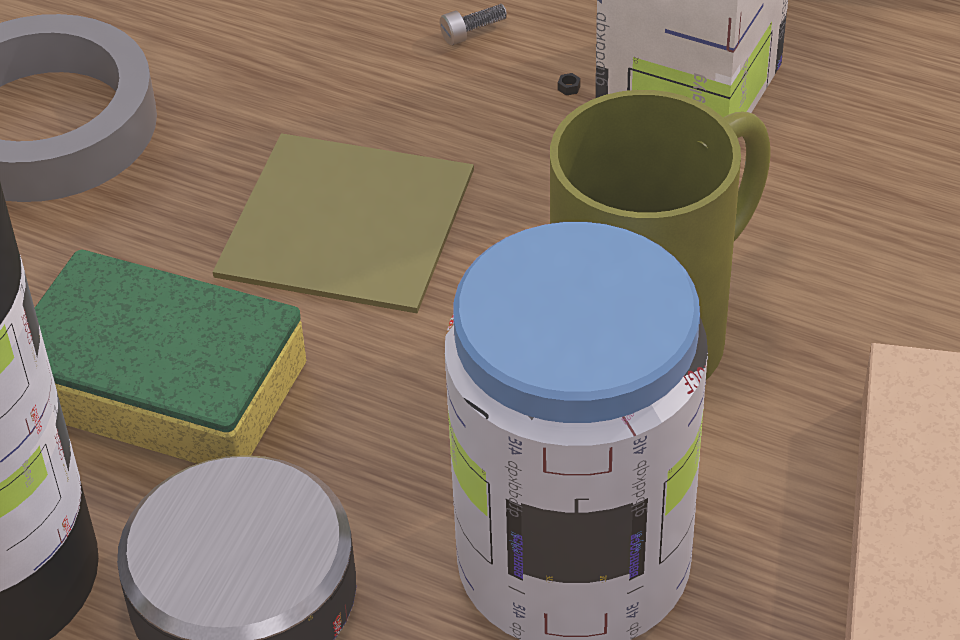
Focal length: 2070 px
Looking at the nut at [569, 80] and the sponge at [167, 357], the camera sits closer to the sponge.
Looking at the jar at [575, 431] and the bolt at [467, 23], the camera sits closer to the jar.
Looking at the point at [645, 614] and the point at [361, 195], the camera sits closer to the point at [645, 614].
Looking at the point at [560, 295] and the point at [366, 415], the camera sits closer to the point at [560, 295].
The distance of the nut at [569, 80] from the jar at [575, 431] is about 13.4 inches.
